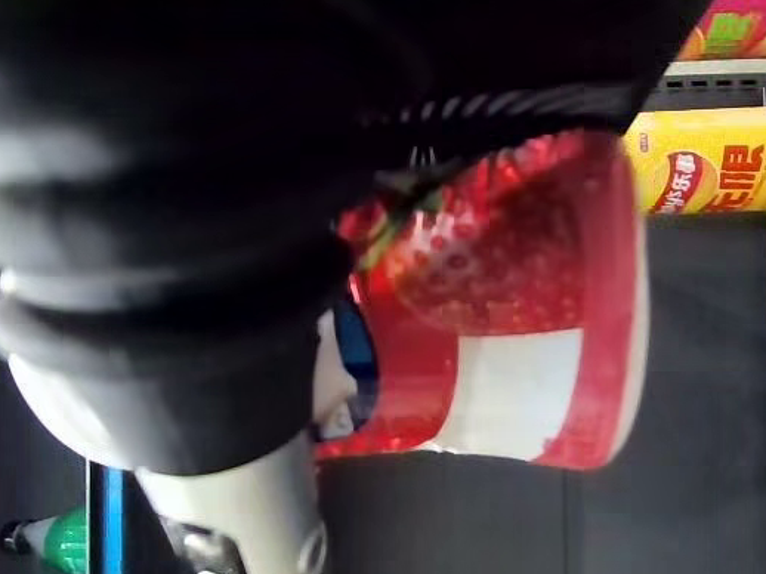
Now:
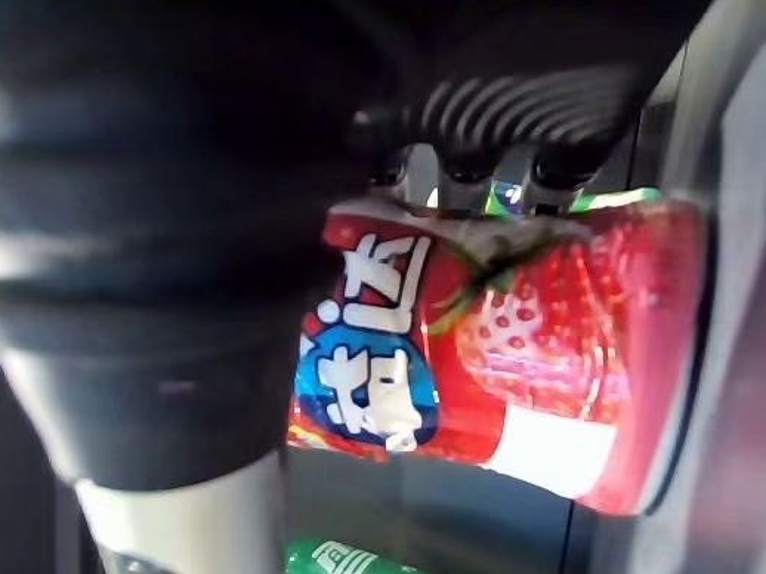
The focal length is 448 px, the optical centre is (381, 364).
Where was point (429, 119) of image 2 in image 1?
on the gripper
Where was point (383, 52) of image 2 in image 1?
on the gripper
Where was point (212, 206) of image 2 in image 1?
on the gripper
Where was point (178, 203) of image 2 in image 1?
on the gripper
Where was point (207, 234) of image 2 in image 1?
on the gripper
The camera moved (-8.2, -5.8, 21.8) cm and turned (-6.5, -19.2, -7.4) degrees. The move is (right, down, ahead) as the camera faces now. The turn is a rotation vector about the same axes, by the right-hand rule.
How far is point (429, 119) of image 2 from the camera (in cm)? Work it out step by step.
Same point in image 1: it moves with the camera, so can't triangulate
Depth by eye ≈ 7.5 cm
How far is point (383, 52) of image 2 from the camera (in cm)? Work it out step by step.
Same point in image 1: it moves with the camera, so can't triangulate
Depth by eye ≈ 5.7 cm
